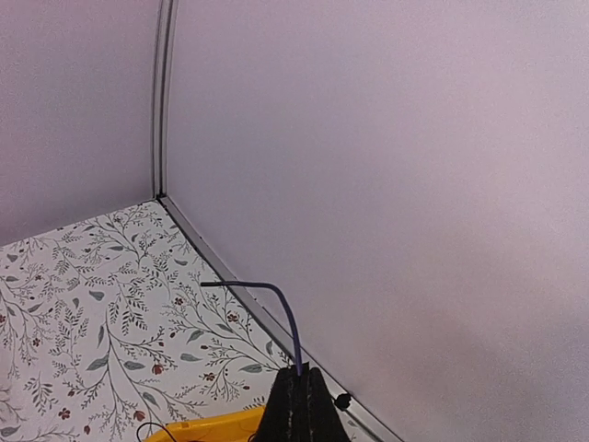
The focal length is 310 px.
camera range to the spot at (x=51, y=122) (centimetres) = 47
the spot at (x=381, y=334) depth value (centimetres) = 35
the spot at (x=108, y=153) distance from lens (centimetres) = 60
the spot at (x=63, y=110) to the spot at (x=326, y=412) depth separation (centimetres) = 41
